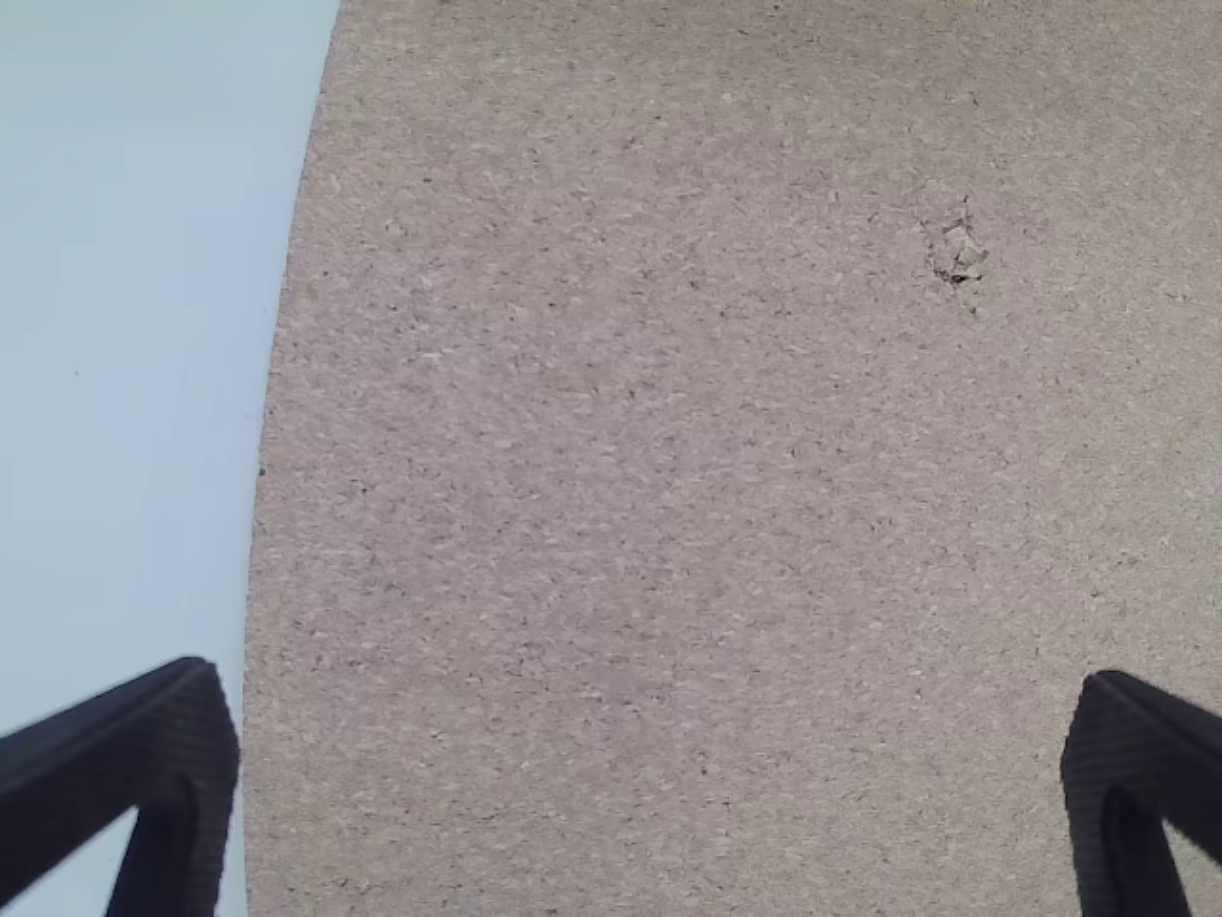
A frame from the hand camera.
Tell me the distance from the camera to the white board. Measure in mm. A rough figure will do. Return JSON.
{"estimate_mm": 172}
